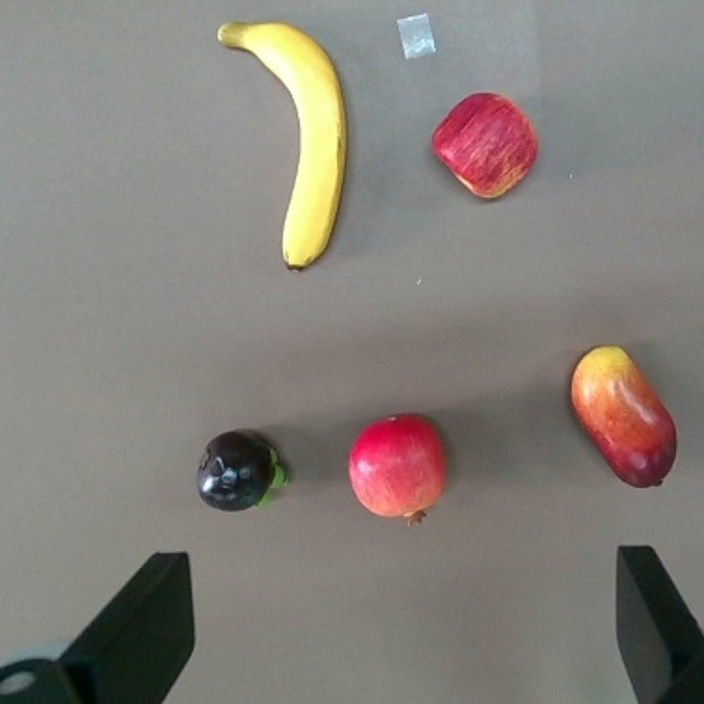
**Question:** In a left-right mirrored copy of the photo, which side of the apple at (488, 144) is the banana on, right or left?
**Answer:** right

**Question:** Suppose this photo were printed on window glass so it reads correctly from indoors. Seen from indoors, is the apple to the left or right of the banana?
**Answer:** right

